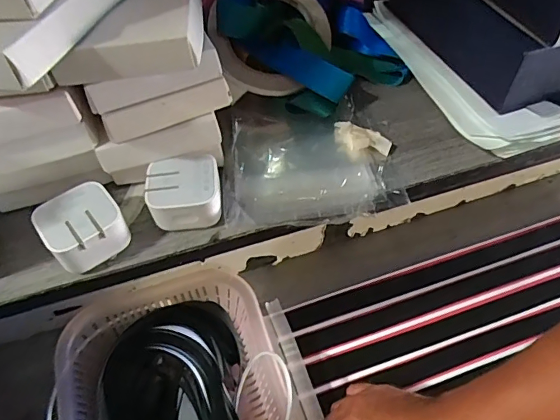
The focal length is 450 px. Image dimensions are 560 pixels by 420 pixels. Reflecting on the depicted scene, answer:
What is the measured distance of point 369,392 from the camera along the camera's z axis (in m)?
0.428

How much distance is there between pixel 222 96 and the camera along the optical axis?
0.952ft

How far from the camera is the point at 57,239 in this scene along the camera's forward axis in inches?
10.20

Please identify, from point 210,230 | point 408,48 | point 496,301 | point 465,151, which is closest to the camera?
point 210,230

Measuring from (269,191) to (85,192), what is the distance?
4.71 inches

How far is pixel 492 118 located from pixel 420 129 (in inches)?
2.05

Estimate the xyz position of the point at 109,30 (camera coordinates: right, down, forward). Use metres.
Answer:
(-0.115, -0.121, 0.301)

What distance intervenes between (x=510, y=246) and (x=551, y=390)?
0.307 metres

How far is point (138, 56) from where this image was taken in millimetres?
244

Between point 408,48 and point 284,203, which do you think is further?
point 408,48

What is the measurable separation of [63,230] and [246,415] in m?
0.337

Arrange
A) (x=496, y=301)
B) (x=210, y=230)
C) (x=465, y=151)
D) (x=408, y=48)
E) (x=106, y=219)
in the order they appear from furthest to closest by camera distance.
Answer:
(x=496, y=301), (x=408, y=48), (x=465, y=151), (x=210, y=230), (x=106, y=219)

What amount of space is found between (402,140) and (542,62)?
10.3 centimetres

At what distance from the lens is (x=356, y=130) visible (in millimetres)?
330

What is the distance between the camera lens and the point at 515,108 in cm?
33.3

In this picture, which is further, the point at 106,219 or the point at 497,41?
the point at 497,41

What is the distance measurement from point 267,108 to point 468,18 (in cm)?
16.9

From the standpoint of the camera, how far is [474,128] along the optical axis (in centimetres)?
33.2

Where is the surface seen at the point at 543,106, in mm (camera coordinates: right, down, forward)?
(196, -77, 332)

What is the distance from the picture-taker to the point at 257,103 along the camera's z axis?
358 mm

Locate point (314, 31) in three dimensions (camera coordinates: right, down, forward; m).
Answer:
(0.028, -0.147, 0.366)

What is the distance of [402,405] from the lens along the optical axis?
0.401 m

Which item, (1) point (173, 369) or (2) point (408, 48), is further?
(1) point (173, 369)
